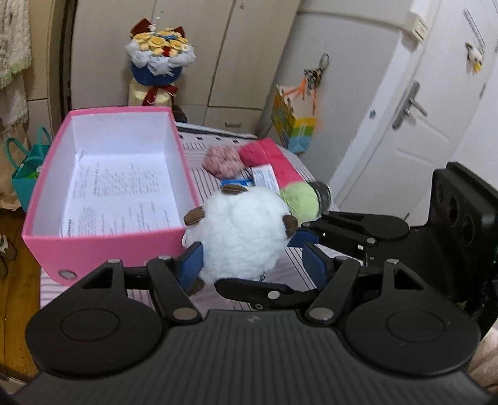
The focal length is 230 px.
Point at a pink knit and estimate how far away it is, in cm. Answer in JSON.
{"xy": [223, 160], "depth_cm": 46.8}
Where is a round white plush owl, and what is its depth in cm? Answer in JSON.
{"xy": [241, 237], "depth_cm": 14.4}
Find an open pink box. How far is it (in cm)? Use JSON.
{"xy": [103, 246], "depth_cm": 19.1}
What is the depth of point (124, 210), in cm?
33.6
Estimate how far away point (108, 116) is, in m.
0.359
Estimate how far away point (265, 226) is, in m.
0.146
